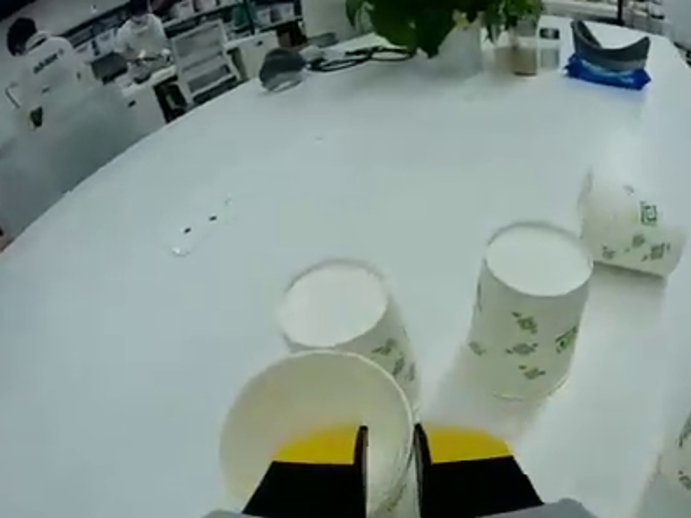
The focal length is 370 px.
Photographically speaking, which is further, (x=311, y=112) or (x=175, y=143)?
(x=175, y=143)

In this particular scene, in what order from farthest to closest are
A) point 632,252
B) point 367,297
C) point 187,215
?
point 187,215 > point 632,252 > point 367,297

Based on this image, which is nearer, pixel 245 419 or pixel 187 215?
pixel 245 419

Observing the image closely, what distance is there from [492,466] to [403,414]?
1.86 inches

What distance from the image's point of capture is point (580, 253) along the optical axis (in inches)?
5.93

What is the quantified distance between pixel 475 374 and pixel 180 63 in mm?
2939

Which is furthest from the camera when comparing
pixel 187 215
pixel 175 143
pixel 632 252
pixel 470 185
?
pixel 175 143

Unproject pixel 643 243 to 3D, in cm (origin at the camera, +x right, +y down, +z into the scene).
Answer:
(20.3, -1.0, 19.3)

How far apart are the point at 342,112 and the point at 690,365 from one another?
59.0 centimetres

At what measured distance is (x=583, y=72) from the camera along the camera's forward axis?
1.763ft

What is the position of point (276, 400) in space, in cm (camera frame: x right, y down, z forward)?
(-2.9, 5.7, 14.1)

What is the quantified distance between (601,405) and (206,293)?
0.322 metres

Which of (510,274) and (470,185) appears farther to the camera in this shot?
(470,185)

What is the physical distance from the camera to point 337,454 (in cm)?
9.0

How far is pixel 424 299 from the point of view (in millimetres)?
263

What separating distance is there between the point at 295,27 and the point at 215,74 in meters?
2.984

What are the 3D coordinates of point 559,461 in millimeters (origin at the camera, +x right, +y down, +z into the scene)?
(113, 112, 154)

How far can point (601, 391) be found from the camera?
0.173m

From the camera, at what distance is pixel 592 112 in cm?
43.8

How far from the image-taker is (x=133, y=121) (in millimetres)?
829

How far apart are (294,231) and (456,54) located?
1.754 feet

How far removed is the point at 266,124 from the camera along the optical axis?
0.636m

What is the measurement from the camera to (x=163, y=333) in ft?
0.974
